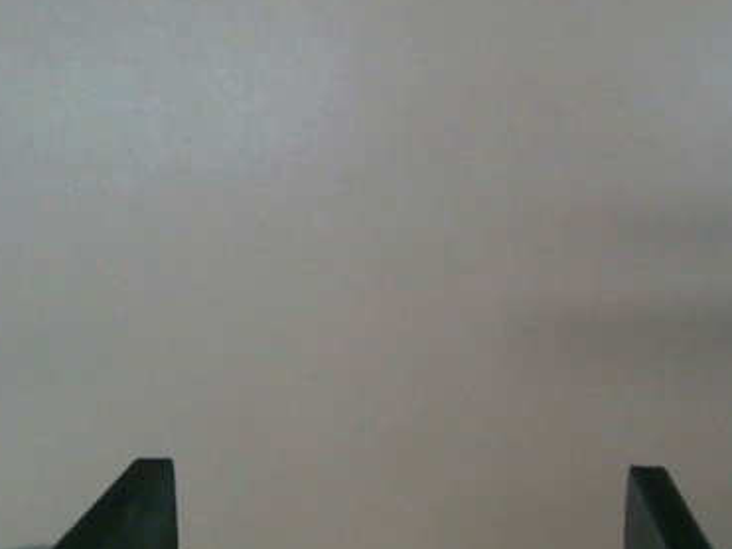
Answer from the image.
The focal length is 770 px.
### is the spot at <141, 305> closer than 60 inches to the camera
Reply YES or NO.
YES

### The spot at <671, 202> — depth (inches)?
21.7

### What is the direct line distance between the spot at <630, 243> and the spot at <115, 129> (inches)?
15.6

### Between the spot at <360, 429> and the spot at <502, 267>, how far is it (inches)?
6.6

### Tell me the distance from the camera to the spot at <630, 243>. Answer in inches.
22.0

### Please estimate how far the spot at <667, 81> lies from the spot at <141, 305>. Answer in inches.
17.0

